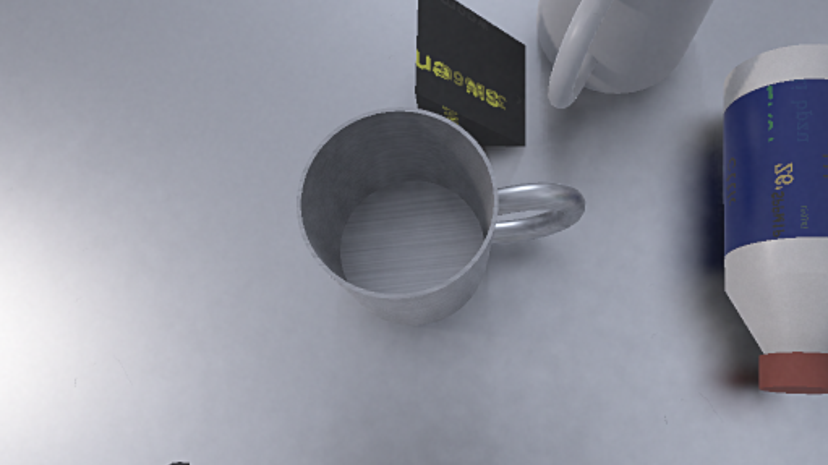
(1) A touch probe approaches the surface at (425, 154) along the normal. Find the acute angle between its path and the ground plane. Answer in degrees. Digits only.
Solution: 2
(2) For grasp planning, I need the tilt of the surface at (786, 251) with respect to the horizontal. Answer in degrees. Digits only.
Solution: 32
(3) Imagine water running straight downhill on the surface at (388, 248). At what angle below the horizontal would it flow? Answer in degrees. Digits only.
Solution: 0
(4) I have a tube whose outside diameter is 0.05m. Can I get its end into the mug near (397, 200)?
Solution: Yes
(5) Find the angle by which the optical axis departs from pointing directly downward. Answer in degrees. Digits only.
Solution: 18
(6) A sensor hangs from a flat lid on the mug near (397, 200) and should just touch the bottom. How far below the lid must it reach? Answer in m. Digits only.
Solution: 0.06
